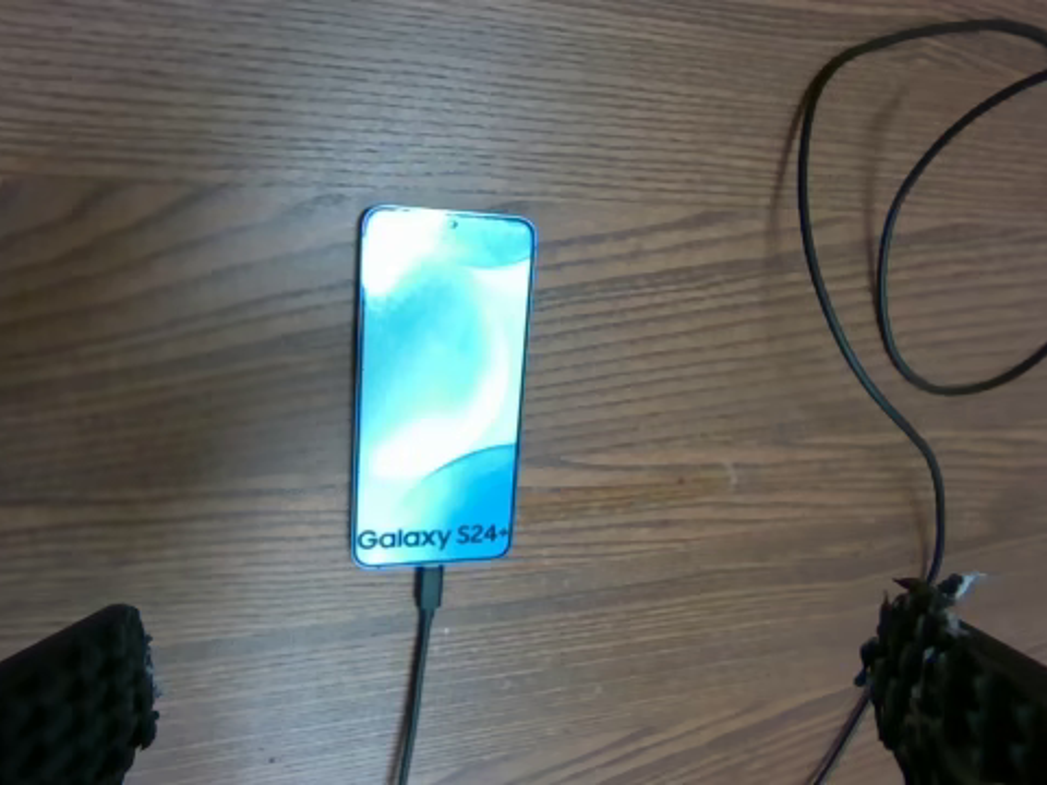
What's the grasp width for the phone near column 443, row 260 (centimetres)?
~7.4 centimetres

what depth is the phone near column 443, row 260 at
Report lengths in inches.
~11.8 inches

